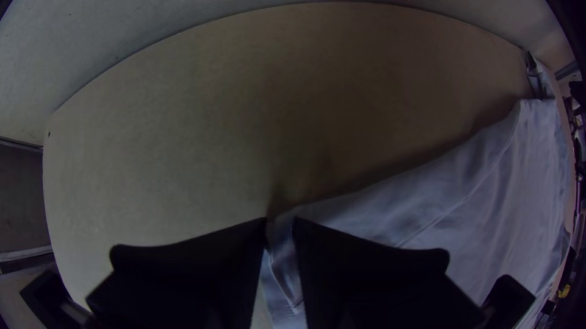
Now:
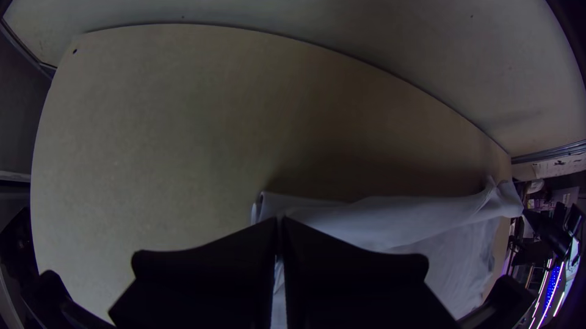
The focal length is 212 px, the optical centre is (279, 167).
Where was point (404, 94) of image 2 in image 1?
[410, 23]
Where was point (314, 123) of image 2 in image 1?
[277, 112]
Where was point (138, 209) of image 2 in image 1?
hidden
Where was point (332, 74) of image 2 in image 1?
[289, 32]
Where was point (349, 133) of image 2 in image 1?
[340, 106]
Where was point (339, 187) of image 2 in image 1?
[345, 195]
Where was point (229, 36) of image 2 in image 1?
[153, 54]
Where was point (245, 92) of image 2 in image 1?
[177, 110]
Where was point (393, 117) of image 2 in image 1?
[406, 58]
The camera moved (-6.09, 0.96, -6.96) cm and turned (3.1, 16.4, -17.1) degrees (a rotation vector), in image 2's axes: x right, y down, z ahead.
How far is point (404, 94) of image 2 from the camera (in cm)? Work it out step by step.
In image 1: (410, 23)
Lens distortion: too large to triangulate
Estimated depth: about 24.3 cm
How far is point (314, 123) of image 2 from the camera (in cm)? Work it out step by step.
In image 1: (277, 112)
Lens distortion: small
With the camera's turn undone = (277, 112) rotated by (-3.1, -16.4, 17.1) degrees = (231, 115)
Disparity in x = 231 - 314 = -83 px
Pixels from centre = 231 - 279 = -48 px
Depth = (focal length * move right - pixels from centre * move ahead) / disparity = (212 * (-6.09) - (-48) * (-6.96)) / (-83) = (-1291.08 - 334.08) / (-83) = -1625.16 / (-83) = 19.6 cm
